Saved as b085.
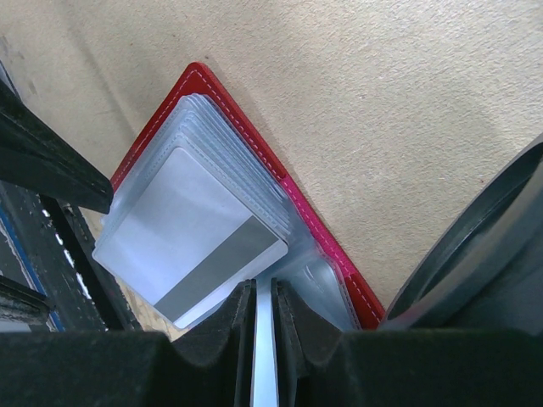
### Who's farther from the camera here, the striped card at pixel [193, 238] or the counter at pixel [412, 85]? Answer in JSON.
{"answer": "striped card"}

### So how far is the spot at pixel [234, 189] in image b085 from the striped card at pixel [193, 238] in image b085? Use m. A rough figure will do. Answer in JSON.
{"answer_m": 0.03}

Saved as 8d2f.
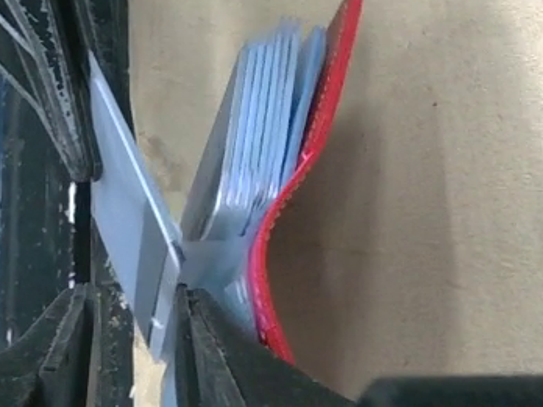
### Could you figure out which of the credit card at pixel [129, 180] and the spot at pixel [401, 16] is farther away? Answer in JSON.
{"answer": "spot at pixel [401, 16]"}

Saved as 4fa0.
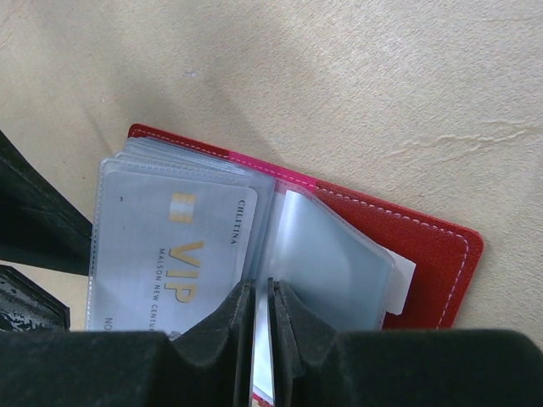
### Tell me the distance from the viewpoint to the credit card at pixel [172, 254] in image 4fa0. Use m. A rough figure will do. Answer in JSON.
{"answer_m": 0.13}

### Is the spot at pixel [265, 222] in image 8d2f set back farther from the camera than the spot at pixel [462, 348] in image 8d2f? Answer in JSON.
{"answer": false}

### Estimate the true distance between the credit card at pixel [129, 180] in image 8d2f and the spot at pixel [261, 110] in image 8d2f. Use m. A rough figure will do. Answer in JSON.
{"answer_m": 0.04}

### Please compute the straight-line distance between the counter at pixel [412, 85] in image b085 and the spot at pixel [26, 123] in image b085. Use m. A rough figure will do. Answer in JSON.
{"answer_m": 0.12}

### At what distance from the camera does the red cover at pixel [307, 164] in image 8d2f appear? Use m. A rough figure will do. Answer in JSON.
{"answer_m": 0.16}

